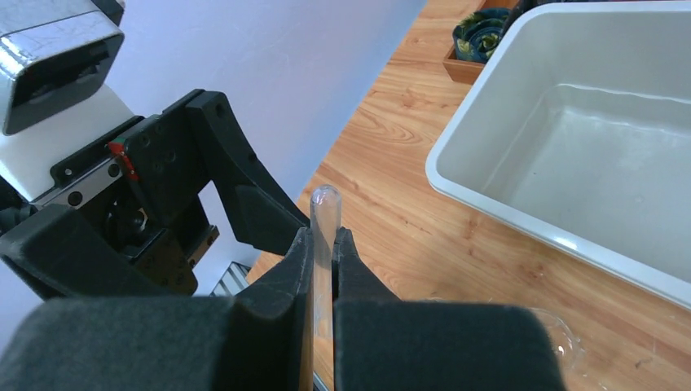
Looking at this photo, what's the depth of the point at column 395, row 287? 472 mm
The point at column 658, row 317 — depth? 308 mm
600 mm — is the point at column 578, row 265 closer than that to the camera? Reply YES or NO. YES
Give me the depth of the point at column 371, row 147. 610 mm
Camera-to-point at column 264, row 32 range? 567 mm
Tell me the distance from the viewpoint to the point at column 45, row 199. 134 mm
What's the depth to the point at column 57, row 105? 136 mm
